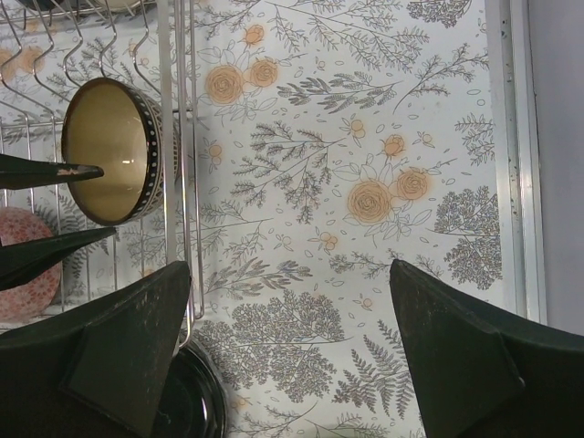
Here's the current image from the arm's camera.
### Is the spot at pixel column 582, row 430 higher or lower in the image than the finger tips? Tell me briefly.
In the image, the spot at pixel column 582, row 430 appears lower than the finger tips.

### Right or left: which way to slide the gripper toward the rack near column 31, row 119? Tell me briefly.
Left, as far as I can tell.

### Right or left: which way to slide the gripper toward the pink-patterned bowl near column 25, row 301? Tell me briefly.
Left, as far as I can tell.

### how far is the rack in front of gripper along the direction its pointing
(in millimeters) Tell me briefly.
Estimated 252mm.

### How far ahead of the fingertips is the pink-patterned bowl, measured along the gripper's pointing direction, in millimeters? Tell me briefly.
About 74mm along the axis.

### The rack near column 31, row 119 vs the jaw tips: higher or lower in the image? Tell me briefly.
The rack near column 31, row 119 is higher in the image.

